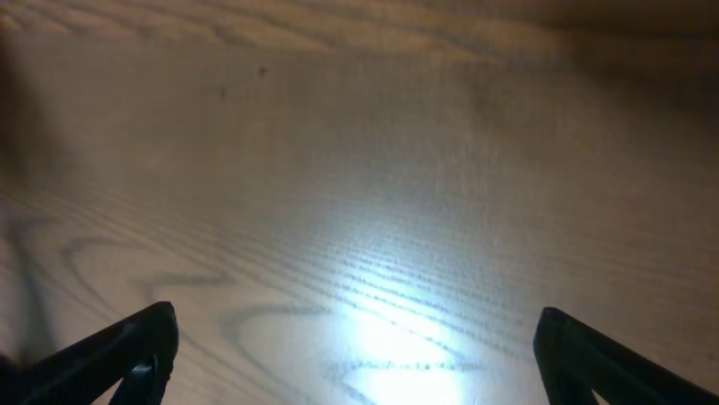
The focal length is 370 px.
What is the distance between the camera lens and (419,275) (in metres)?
0.233

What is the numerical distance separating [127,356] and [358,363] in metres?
0.204

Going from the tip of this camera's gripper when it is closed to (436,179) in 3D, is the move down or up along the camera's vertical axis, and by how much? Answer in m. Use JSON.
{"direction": "up", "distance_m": 0.048}

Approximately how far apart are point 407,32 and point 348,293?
0.173 m

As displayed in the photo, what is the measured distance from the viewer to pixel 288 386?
28.1 centimetres

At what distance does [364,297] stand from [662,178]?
18.0cm

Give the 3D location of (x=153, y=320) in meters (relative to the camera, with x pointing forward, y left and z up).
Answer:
(0.086, 0.048, -0.028)

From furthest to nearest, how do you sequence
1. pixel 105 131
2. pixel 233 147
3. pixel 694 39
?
1. pixel 105 131
2. pixel 233 147
3. pixel 694 39

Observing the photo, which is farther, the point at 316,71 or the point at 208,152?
the point at 208,152

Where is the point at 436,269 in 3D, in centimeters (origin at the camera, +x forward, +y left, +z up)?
(22.9, -5.0, -4.3)

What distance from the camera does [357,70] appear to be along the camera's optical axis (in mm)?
233

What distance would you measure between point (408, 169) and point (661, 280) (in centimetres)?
14.5

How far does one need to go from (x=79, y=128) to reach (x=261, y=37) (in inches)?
8.38

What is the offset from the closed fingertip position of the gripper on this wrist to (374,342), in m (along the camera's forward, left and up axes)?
(0.155, -0.013, -0.062)

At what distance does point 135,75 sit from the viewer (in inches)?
11.95

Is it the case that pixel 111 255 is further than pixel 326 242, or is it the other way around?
pixel 111 255

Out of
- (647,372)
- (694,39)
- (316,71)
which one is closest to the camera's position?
(647,372)

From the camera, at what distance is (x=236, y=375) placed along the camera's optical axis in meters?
0.299

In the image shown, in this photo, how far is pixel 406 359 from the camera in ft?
0.797

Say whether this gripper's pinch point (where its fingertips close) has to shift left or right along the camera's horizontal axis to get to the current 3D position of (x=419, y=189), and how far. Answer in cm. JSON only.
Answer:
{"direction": "right", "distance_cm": 4.0}

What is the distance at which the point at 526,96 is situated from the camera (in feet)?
0.657

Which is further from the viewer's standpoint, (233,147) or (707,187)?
(233,147)

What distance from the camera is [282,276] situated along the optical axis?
10.69 inches

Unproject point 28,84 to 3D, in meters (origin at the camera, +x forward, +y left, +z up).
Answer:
(0.357, 0.323, 0.114)

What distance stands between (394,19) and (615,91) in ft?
0.418

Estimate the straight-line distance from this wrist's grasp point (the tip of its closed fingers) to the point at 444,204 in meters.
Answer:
0.143

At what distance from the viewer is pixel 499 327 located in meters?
0.219
